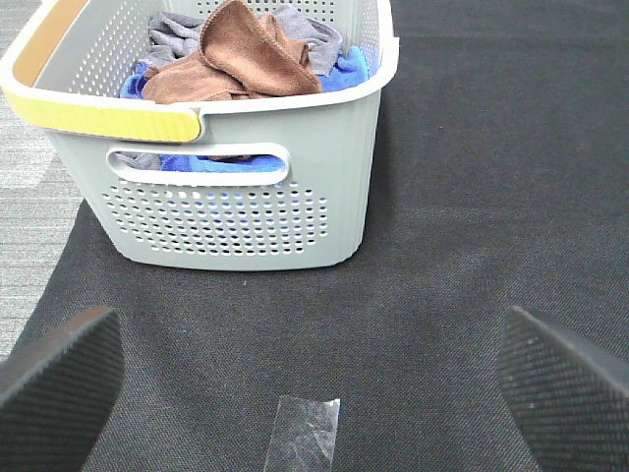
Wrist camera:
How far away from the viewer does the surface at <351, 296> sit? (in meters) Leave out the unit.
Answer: 0.420
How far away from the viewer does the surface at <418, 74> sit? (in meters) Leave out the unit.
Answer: 0.639
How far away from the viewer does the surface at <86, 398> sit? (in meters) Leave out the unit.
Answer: 0.103
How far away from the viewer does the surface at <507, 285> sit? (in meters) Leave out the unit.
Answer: 0.422
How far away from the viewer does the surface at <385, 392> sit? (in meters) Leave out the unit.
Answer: 0.364
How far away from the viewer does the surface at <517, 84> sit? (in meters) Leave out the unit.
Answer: 0.616
